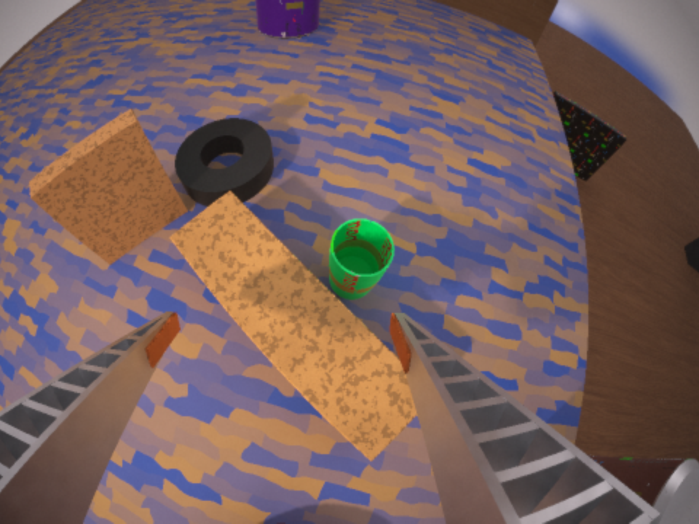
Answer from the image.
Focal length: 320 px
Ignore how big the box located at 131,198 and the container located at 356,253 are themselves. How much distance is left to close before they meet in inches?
4 inches.
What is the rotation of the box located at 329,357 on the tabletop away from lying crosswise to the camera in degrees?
44°.
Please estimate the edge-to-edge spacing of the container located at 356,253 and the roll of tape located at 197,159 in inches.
3 inches.
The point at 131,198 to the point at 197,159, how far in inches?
2 inches.
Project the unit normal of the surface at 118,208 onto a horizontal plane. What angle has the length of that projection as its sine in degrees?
90°.
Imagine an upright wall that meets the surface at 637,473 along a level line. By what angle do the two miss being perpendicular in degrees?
90°.
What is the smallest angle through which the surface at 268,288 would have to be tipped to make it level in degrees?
0°.
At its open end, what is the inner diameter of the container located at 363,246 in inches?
1 inch.
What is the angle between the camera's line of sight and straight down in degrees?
24°.
